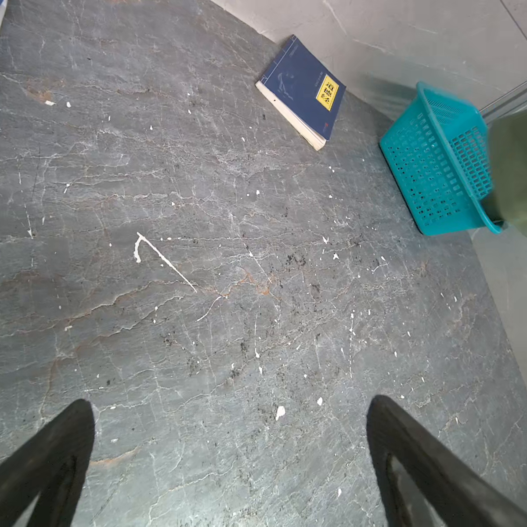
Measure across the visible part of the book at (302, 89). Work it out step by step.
Actual size: about 12.8 cm
Opposite edges: (273, 60), (334, 121)
Size in the image = sqrt((334 - 273)^2 + (121 - 60)^2) = 86 px
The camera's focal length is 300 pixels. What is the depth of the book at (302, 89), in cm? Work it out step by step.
Depth = focal length * actual size / size in the image = 300 * 12.8 / 86 = 44.7 cm
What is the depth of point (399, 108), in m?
0.675
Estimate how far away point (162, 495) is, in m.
0.199
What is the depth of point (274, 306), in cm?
30.3
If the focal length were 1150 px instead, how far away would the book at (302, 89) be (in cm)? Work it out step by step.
Depth = focal length * actual size / size in the image = 1150 * 12.8 / 86 = 171.2 cm
